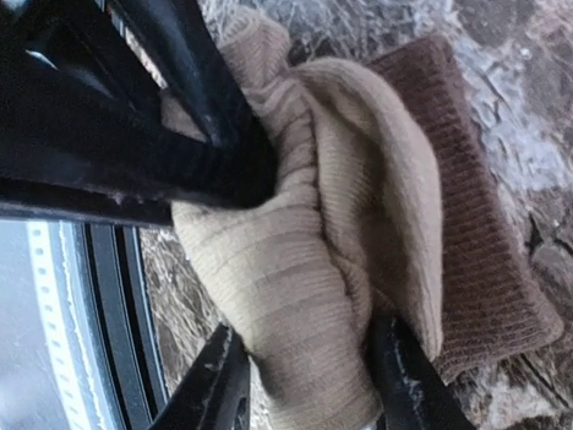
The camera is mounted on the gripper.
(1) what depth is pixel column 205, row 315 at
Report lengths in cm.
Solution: Maybe 13.2 cm.
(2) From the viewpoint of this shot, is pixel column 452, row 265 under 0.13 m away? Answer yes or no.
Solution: Yes.
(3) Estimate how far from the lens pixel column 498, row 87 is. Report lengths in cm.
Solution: Maybe 7.3 cm.
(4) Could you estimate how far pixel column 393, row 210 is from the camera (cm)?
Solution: Somewhere near 7.8 cm.
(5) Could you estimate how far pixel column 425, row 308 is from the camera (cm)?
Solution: Roughly 7.5 cm from the viewpoint.
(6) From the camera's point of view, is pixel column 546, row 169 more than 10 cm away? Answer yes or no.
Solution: No.
